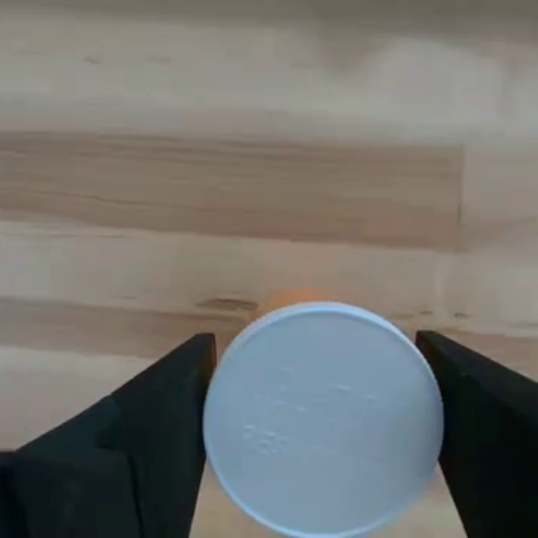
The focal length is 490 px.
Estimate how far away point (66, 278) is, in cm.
16.9
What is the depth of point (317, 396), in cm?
8.8
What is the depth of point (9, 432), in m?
0.17
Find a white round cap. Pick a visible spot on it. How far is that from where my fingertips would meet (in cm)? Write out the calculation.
Where the fingertips would meet: pixel (323, 350), depth ≈ 10.9 cm
White round cap: pixel (323, 411), depth ≈ 8.8 cm
Forward = object depth - fingertip depth = 8.8 - 10.9 = -2.1 cm
Right of the fingertips ≈ -0.2 cm
Down from the fingertips ≈ 0.8 cm
Distance = √(forward² + right² + down²) = √((-2.1)² + (-0.2)² + 0.8²) = 2.3 cm
